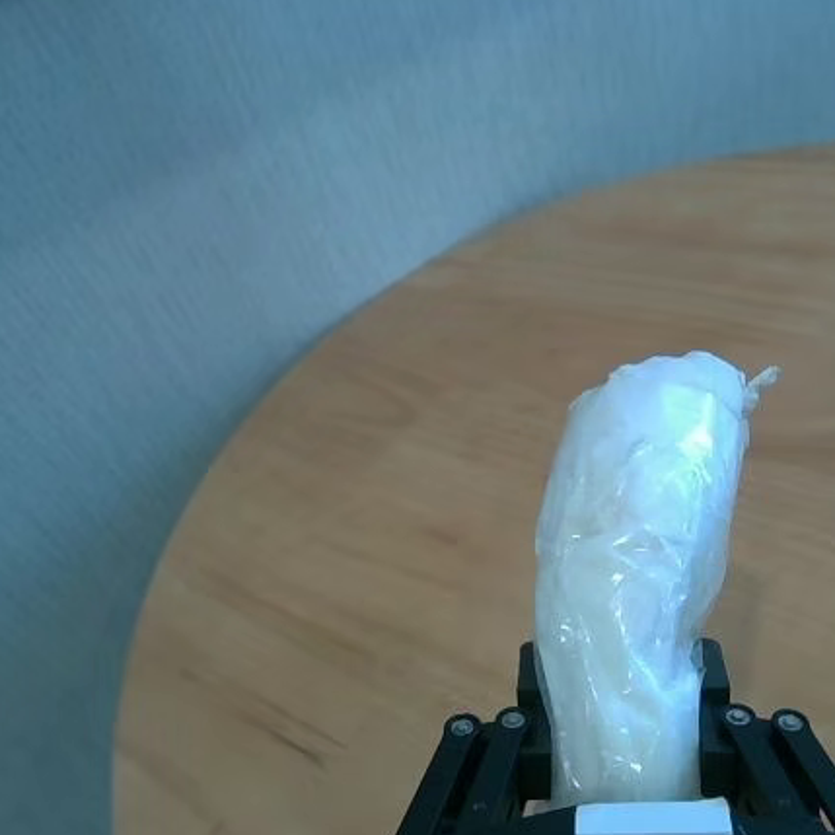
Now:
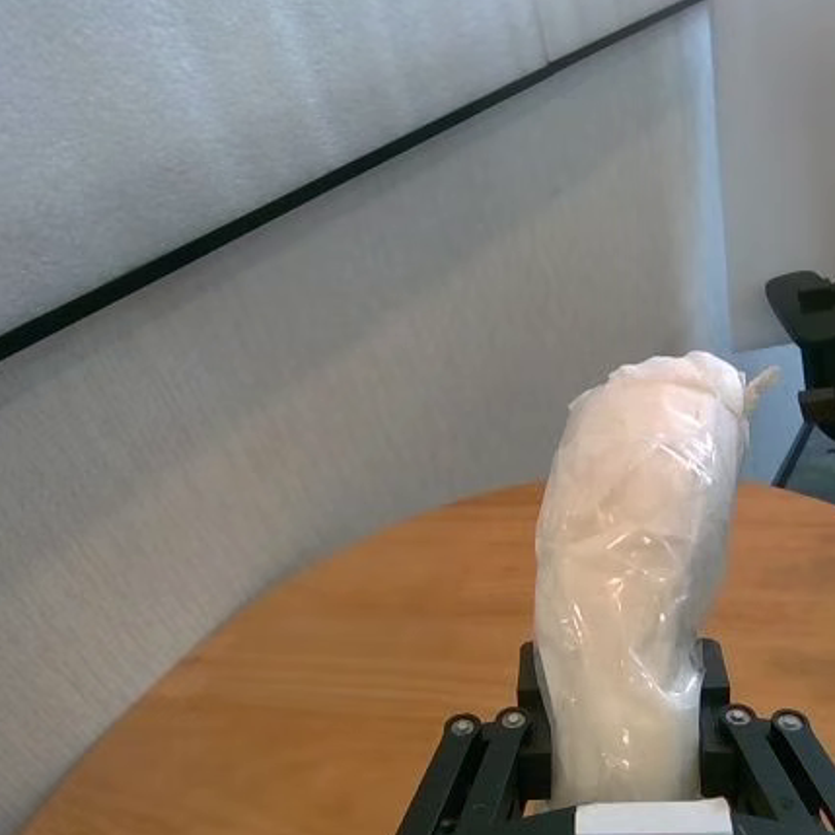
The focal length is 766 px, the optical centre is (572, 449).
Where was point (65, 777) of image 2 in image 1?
[323, 337]
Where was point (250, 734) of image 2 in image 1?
[504, 321]
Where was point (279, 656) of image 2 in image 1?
[534, 265]
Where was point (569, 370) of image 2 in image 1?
out of view
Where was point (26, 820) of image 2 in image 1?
[289, 365]
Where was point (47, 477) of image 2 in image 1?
[342, 3]
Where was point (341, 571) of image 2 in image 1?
[600, 203]
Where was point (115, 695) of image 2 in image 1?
[372, 273]
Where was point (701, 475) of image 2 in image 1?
moved
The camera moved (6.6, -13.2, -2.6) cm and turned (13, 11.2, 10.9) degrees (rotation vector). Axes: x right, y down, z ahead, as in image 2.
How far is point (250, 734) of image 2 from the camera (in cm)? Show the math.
Same point in image 1: (504, 321)
Lens distortion: small
Without the rotation = (504, 321) rotated by (-13, -11.2, -10.9) degrees = (343, 524)
Parallax in y = 524 − 734 = -210 px
Pixels from centre = 524 − 449 = 75 px
Depth = (focal length × move down − pixels from centre × move ahead) ÷ parallax = (766 × (-13.2) − 75 × (-2.6)) ÷ (-210) = (-10111.2 − (-195)) ÷ (-210) = -9916.2 ÷ (-210) = 47.2 cm
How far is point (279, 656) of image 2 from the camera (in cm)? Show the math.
Same point in image 1: (534, 265)
Lens distortion: small
Without the rotation = (534, 265) rotated by (-13, -11.2, -10.9) degrees = (366, 464)
Parallax in y = 464 − 656 = -192 px
Pixels from centre = 464 − 449 = 15 px
Depth = (focal length × move down − pixels from centre × move ahead) ÷ parallax = (766 × (-13.2) − 15 × (-2.6)) ÷ (-192) = (-10111.2 − (-39)) ÷ (-192) = -10072.2 ÷ (-192) = 52.5 cm
